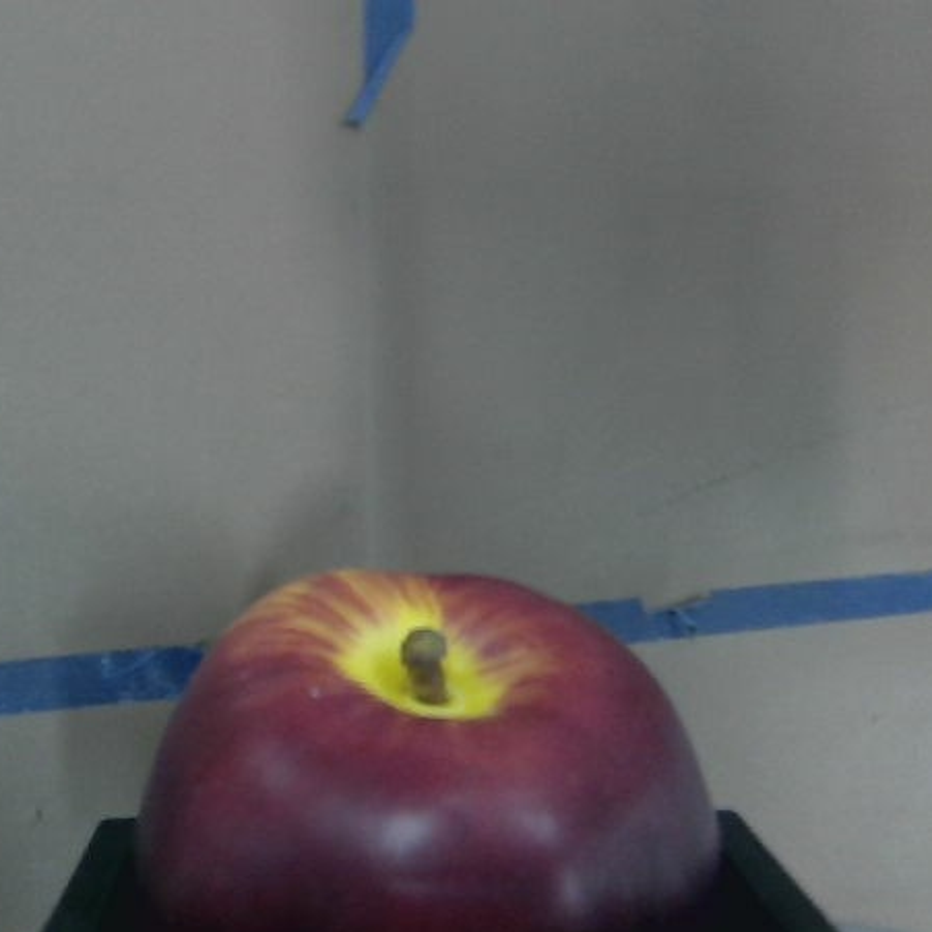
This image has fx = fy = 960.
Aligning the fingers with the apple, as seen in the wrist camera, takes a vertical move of two centimetres up.
